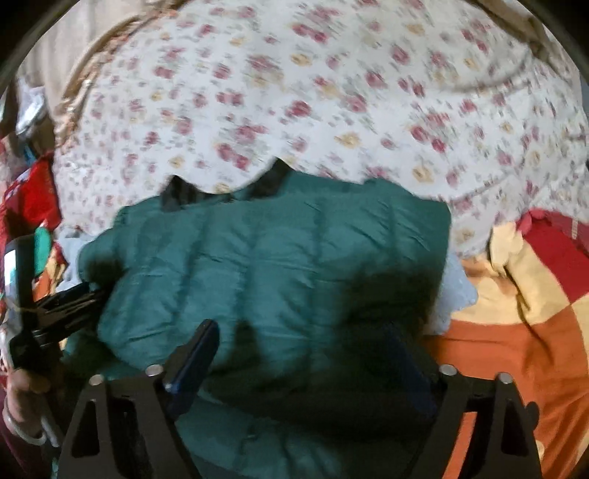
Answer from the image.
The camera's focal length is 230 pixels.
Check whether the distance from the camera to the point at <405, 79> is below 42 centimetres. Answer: yes
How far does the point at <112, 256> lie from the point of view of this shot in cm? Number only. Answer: 22.5
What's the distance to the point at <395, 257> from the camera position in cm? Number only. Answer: 14.1
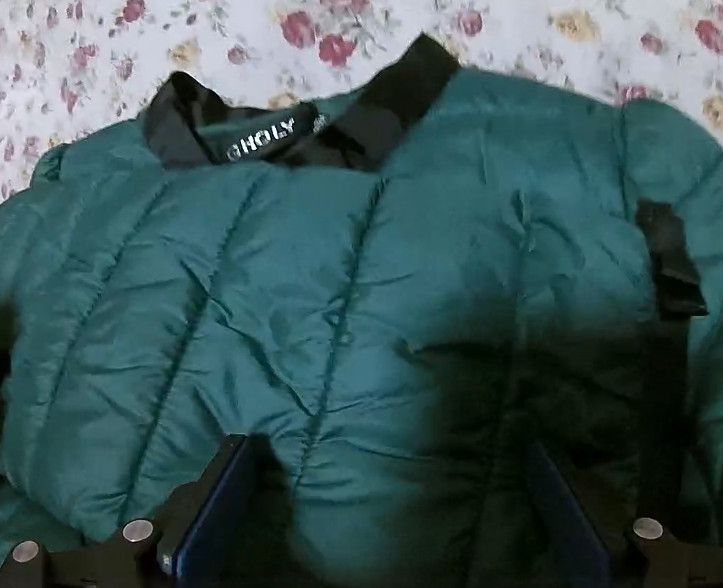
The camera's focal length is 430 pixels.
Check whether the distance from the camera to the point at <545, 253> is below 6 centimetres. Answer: no
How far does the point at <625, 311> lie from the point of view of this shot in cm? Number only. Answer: 11.5
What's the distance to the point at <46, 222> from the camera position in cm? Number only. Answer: 19.0
